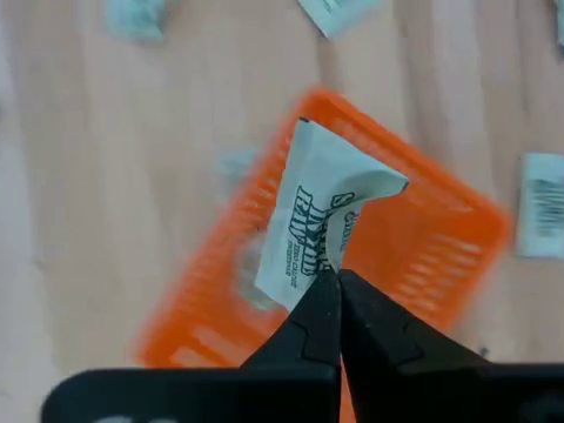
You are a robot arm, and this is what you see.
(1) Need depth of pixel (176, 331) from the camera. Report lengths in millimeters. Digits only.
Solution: 230
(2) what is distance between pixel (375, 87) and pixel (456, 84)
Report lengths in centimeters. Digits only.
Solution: 5
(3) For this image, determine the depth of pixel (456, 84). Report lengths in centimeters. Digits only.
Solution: 22
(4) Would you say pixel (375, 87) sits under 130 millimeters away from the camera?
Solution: no
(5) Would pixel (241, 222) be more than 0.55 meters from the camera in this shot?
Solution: no
